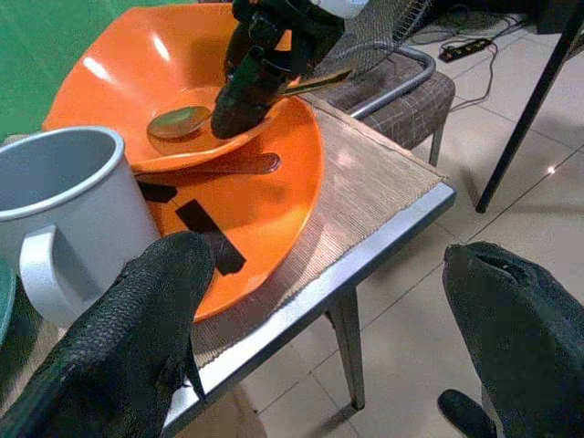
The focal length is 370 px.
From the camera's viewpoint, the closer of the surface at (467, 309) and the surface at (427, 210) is the surface at (467, 309).
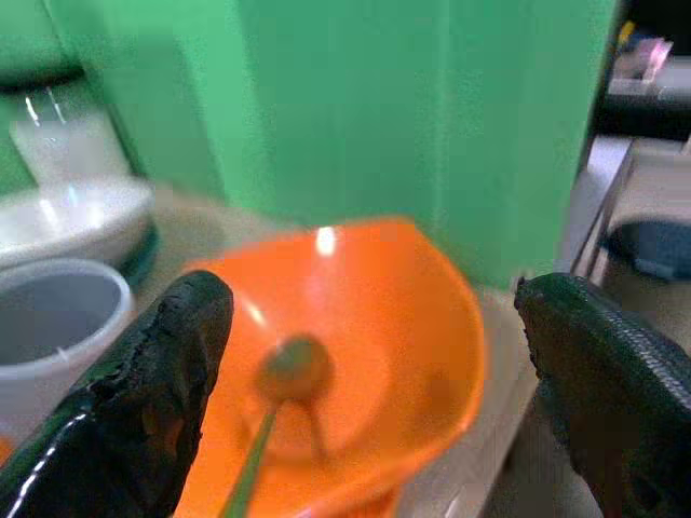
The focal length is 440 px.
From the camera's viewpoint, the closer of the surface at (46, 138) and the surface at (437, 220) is the surface at (437, 220).
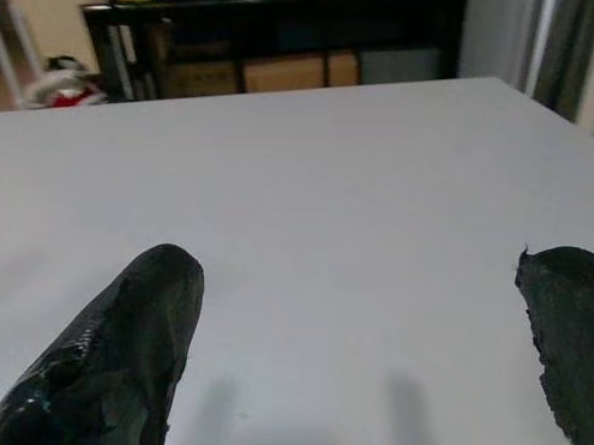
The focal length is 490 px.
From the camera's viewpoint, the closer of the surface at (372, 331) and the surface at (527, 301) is the surface at (527, 301).
